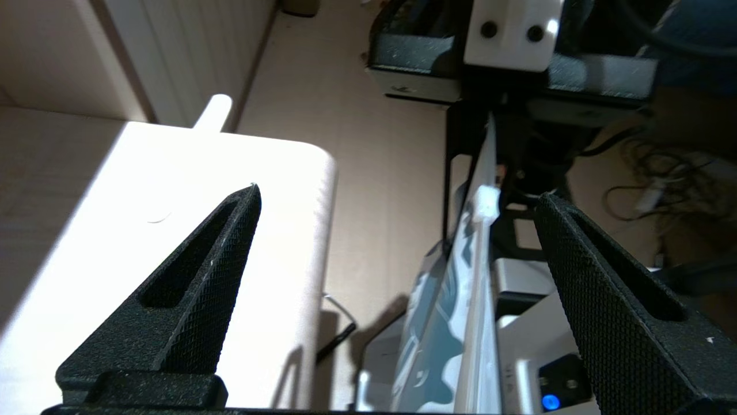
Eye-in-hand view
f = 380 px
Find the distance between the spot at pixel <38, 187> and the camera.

about 13 inches

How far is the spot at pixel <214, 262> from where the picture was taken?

about 4 inches

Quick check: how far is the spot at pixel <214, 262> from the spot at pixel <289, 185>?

about 11 inches

